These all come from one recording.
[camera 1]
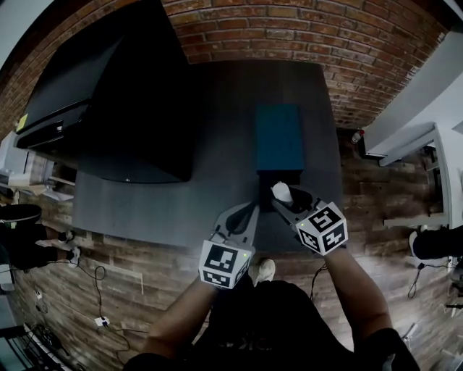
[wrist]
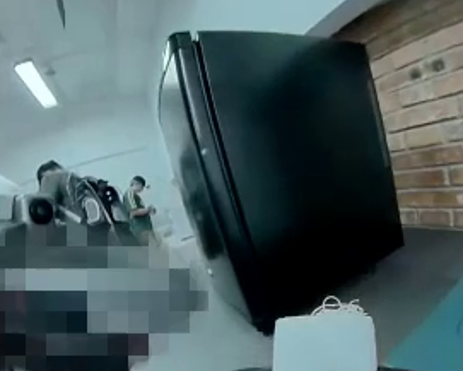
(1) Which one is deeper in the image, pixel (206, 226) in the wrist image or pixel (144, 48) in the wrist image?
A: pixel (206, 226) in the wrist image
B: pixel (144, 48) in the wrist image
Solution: B
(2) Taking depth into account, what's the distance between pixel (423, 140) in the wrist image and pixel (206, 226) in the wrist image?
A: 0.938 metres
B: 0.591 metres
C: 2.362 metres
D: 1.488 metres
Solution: B
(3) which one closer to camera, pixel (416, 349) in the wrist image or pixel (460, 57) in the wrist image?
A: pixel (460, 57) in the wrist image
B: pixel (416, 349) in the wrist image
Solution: B
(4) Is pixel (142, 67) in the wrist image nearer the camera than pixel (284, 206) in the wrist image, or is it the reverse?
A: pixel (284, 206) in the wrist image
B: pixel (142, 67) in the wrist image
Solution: A
